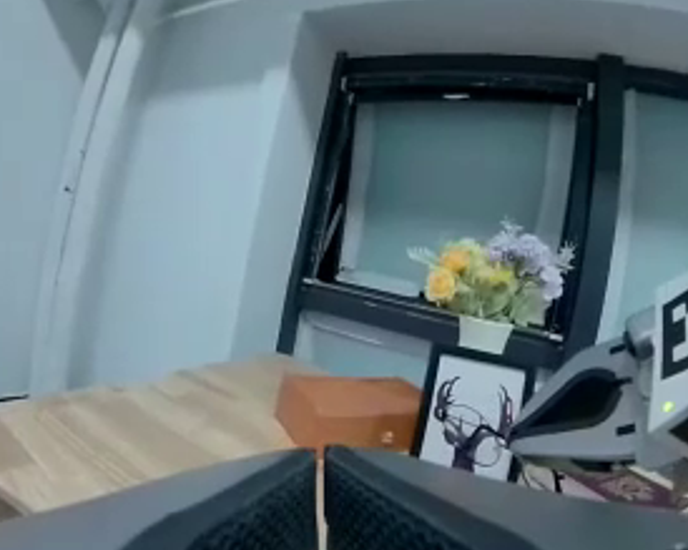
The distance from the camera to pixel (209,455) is 45 cm.
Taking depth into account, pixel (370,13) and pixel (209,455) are 123 cm apart.
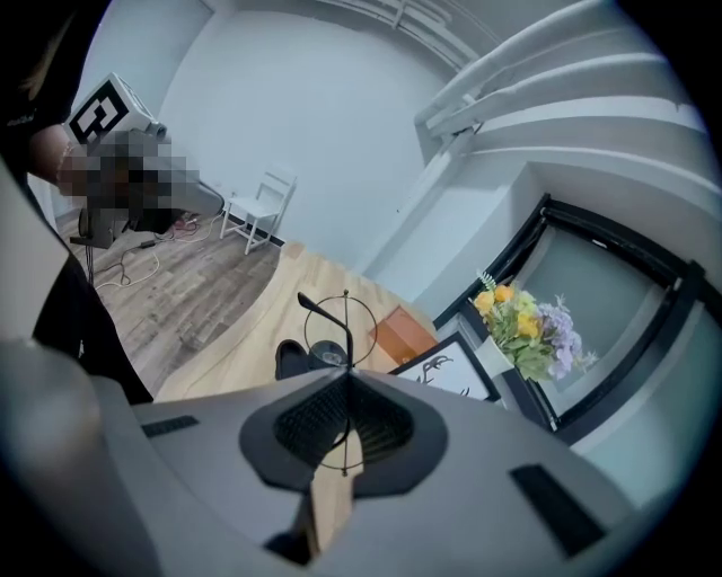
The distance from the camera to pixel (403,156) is 143 cm.
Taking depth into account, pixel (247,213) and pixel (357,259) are 143 cm apart.
